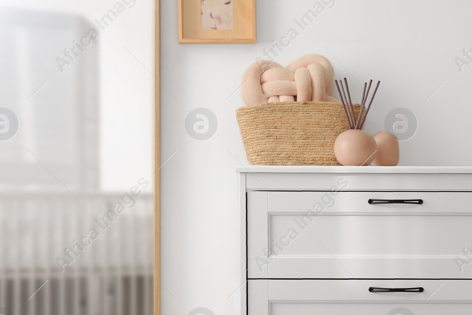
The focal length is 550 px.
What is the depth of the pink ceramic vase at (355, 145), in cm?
170.6
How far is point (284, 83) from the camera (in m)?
1.867
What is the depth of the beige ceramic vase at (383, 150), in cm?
177.0
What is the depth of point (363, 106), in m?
1.831
